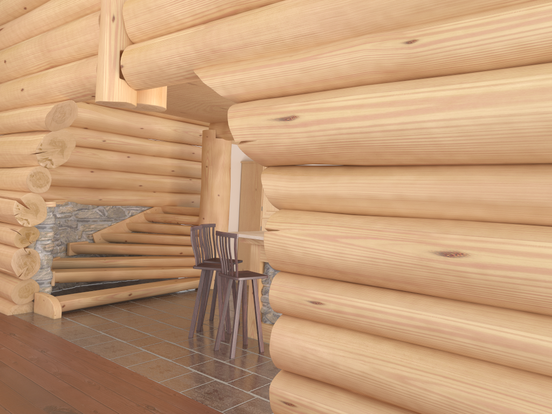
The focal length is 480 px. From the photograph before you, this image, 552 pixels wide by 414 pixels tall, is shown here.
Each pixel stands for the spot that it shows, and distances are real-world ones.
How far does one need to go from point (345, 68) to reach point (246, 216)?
6.40 m

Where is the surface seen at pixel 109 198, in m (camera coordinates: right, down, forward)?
(-3.01, -0.15, 8.61)

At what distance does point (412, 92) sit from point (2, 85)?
20.0 ft

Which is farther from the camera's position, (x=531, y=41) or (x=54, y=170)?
(x=54, y=170)

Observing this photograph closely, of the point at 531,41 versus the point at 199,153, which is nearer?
the point at 531,41

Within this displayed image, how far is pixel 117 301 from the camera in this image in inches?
282

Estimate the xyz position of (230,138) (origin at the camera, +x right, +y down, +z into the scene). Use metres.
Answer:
(-0.82, -1.23, 8.62)

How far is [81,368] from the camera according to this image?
14.9 ft

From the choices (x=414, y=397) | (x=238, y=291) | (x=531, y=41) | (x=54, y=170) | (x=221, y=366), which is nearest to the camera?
(x=531, y=41)

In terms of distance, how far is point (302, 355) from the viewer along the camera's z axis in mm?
3193

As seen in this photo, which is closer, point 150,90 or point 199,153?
point 150,90

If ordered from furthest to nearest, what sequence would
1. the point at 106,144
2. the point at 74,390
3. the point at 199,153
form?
the point at 199,153 → the point at 106,144 → the point at 74,390

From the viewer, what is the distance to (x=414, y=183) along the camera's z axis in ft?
9.33

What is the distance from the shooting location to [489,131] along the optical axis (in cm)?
245

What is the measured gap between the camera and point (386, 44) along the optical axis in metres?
2.92

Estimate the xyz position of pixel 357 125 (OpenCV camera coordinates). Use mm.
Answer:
(498, -498, 2912)

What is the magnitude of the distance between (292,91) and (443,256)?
163 cm

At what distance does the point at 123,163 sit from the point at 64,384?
17.2 ft

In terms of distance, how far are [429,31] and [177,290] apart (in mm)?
6416

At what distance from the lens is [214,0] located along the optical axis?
3930mm

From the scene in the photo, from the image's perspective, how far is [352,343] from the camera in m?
3.01

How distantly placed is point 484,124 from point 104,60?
148 inches

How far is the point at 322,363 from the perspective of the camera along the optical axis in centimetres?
309
